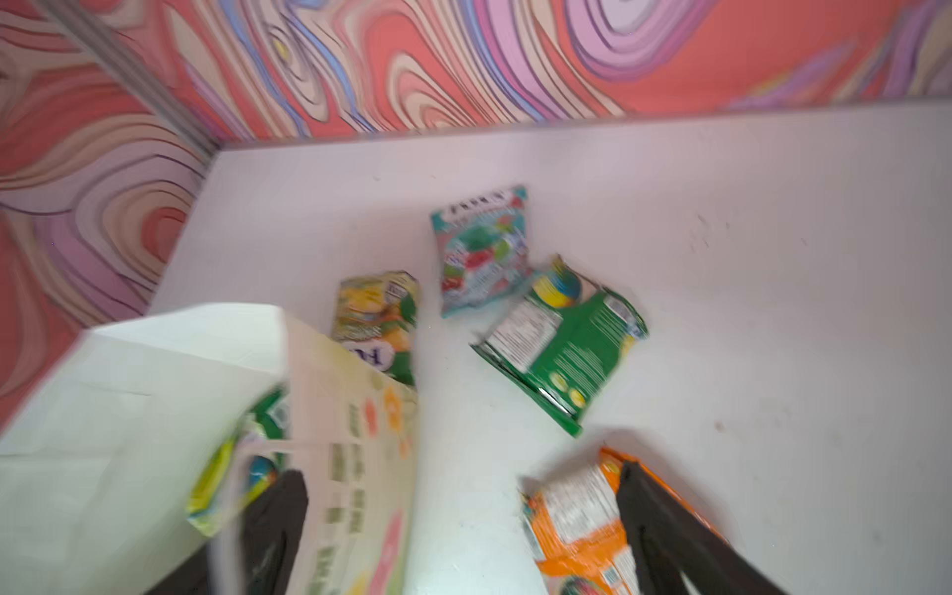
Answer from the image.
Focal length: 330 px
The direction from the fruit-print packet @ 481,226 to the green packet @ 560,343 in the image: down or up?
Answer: down
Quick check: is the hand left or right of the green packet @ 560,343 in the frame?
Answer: left
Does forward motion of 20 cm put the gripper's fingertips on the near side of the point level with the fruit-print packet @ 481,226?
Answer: Yes.
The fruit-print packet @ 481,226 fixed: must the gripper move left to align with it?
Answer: No.
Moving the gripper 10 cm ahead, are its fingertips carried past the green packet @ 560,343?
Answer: No.
